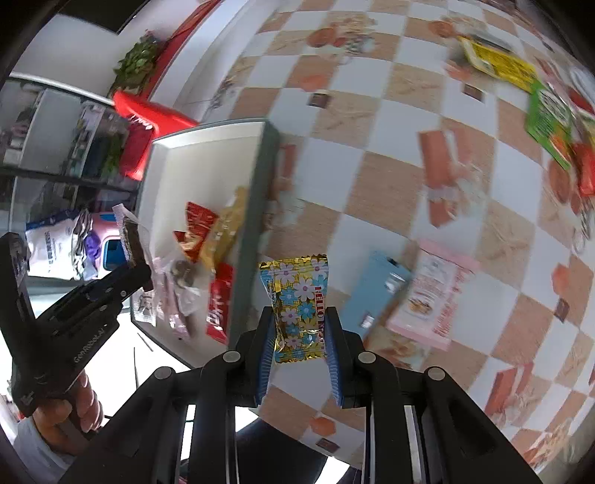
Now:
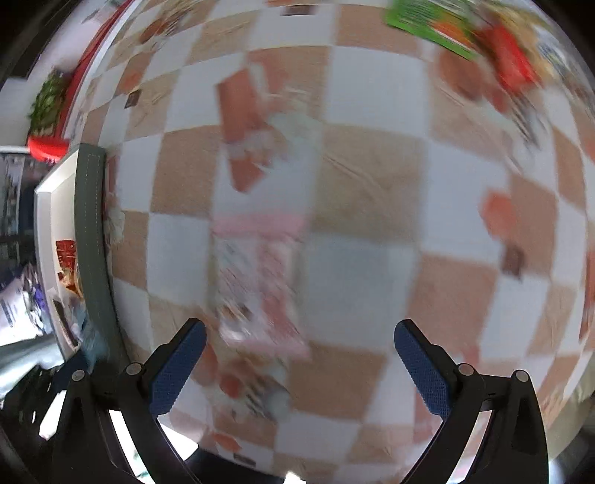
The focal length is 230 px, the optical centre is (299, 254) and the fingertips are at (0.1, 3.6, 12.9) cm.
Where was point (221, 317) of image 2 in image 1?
[401, 310]
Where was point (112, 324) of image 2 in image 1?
[245, 300]
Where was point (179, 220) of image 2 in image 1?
[377, 230]
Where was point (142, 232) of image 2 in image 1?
[328, 227]
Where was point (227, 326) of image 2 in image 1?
[403, 317]
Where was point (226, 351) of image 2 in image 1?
[380, 340]
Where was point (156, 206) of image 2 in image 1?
[353, 211]
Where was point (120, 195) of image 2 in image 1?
[300, 185]
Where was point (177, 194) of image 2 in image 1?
[377, 208]
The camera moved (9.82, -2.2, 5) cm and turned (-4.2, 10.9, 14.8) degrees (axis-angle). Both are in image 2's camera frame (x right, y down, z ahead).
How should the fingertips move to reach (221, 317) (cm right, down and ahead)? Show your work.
In image 1: (401, 310)
Lens distortion: too large to triangulate
Depth by eye ≈ 13.8 cm
Right of the camera ≈ -5.1 cm
Down from the camera ≈ 4.1 cm
Offset = (right, down, depth) - fingertips = (-5.1, 4.1, 13.8) - (0.1, 3.6, 12.9) = (-5.2, 0.5, 0.9) cm
Is that point where the fingertips would close? no
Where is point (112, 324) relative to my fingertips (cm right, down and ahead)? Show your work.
In image 1: (245, 300)
Lens distortion: too large to triangulate
Depth by eye ≈ 16.4 cm
Right of the camera ≈ -18.6 cm
Down from the camera ≈ 7.0 cm
Offset = (right, down, depth) - fingertips = (-18.6, 7.0, 16.4) - (0.1, 3.6, 12.9) = (-18.7, 3.4, 3.5) cm
Is that point where the fingertips would close? no
